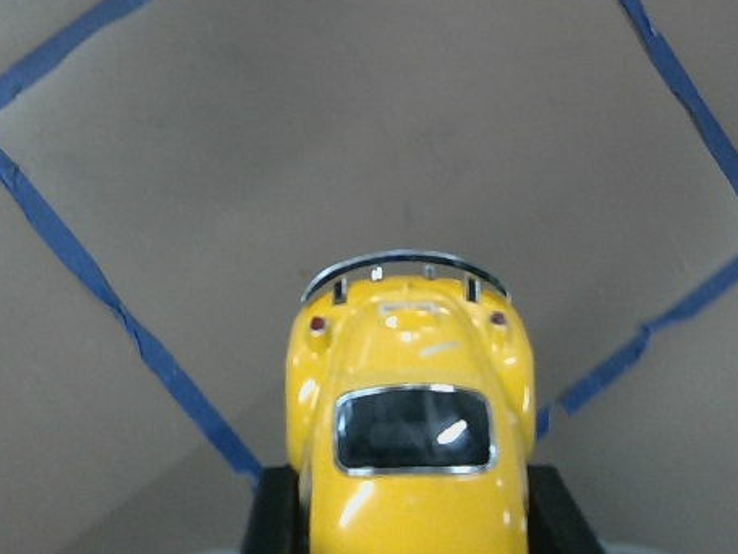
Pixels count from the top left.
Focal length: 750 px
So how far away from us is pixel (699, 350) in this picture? 33.2 cm
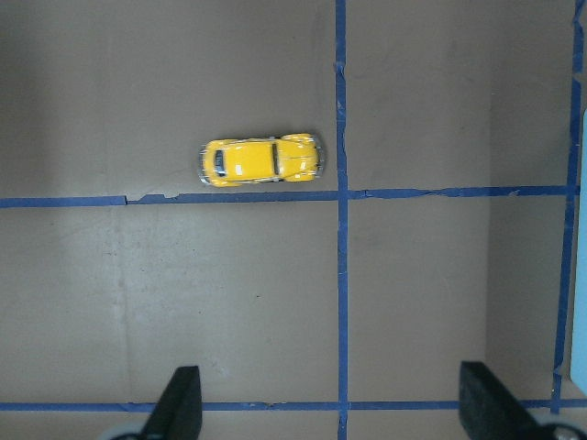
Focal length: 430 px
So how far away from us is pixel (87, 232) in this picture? 46.6 cm
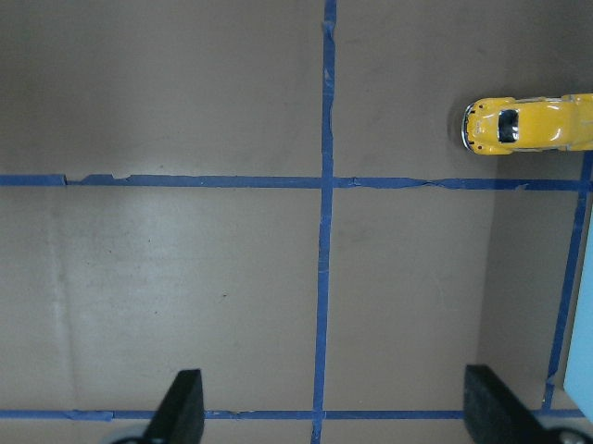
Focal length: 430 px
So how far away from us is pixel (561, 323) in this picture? 42.7 cm
